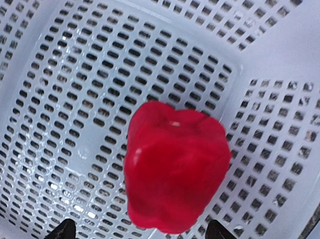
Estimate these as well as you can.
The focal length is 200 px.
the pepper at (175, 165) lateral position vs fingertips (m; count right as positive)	0.02
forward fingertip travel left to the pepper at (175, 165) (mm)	24
